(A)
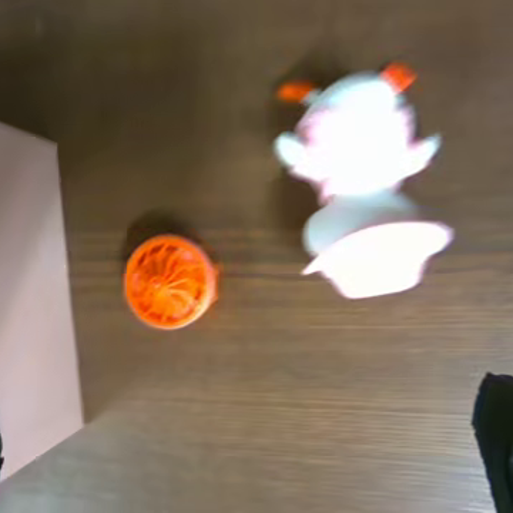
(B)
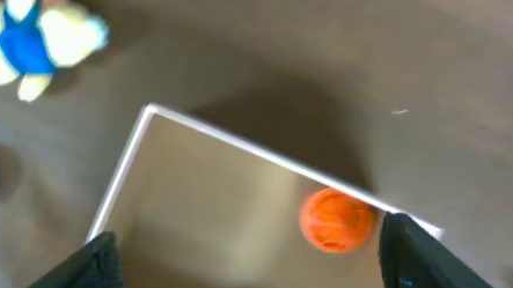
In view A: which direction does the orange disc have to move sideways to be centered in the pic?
Right.
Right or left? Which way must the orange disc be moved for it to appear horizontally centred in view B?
Left.
